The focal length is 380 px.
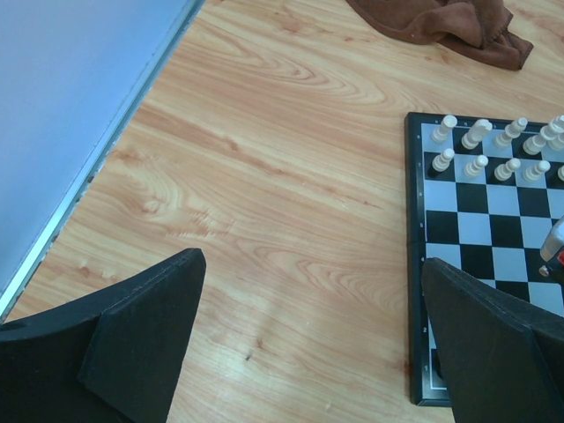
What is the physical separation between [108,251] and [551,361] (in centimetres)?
37.2

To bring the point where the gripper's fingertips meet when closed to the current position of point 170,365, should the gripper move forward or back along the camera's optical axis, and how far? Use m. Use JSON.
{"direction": "back", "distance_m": 0.028}

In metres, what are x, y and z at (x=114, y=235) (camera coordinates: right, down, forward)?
(-0.159, 0.023, 0.375)

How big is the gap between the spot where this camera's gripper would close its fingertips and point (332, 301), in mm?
214

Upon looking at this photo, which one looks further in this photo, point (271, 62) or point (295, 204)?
point (271, 62)

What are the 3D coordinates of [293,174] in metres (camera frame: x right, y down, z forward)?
(0.013, -0.038, 0.390)

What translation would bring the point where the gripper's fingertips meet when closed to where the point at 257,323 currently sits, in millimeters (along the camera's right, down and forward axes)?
(-33, 81, 196)

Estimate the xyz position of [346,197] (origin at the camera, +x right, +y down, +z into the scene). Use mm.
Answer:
(66, -14, 381)

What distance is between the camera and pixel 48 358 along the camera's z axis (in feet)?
0.222

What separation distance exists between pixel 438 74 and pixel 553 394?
0.431 meters

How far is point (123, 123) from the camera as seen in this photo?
0.422 meters

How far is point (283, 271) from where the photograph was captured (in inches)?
14.14

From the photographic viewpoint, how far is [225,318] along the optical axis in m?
0.347

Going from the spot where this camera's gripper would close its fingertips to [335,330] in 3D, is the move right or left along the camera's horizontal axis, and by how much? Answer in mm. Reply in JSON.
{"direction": "right", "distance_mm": 37}

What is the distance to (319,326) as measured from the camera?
0.343 m

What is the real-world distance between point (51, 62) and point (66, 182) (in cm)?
12.7

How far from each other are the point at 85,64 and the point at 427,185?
1.173ft

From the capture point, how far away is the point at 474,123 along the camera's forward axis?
38.6 centimetres

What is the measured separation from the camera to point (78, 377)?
0.076 metres

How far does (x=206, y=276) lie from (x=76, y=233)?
0.434 ft

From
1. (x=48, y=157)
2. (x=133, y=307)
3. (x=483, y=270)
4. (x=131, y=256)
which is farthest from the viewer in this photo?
(x=48, y=157)

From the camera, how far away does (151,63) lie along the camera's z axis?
449 mm

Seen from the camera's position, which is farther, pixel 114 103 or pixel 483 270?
pixel 114 103

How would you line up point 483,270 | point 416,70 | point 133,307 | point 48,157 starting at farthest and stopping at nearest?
1. point 416,70
2. point 48,157
3. point 483,270
4. point 133,307

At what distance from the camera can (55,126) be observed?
1.264 ft

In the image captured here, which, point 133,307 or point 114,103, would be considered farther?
point 114,103

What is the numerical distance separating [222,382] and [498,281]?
0.264 m
